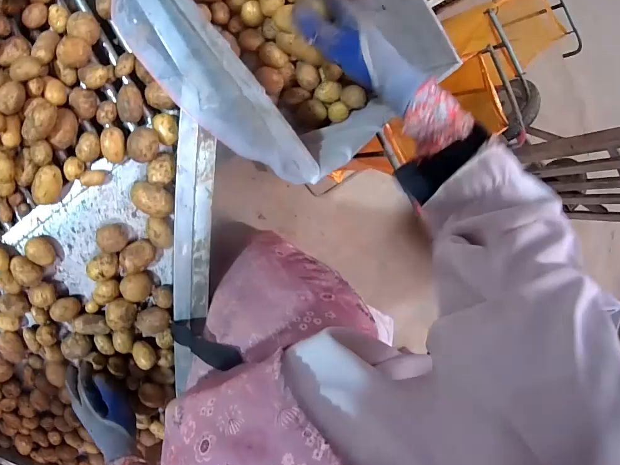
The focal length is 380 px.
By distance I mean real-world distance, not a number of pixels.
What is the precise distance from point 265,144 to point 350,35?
7.02 inches

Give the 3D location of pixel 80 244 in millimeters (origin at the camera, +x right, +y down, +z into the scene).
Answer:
(-332, 22, 488)

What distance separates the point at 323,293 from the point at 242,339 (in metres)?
0.123

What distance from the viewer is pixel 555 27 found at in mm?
857

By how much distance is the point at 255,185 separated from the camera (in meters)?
1.301

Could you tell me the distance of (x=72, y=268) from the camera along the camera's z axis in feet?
1.615

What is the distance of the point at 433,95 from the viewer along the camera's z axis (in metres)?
0.354

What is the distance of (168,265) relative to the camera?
54.2 centimetres

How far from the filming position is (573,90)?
65.46 inches

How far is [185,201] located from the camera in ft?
1.570

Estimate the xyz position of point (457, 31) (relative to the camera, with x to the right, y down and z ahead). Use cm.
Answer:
(39.9, -51.2, 84.4)

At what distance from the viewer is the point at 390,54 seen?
1.204ft

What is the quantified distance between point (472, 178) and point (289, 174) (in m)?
0.238

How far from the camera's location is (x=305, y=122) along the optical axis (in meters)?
0.649

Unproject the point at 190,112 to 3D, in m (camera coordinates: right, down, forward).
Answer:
(-0.149, -0.151, 0.451)

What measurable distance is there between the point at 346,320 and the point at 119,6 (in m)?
0.497

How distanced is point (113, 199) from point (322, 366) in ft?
1.247

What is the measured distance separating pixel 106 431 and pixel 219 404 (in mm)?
264
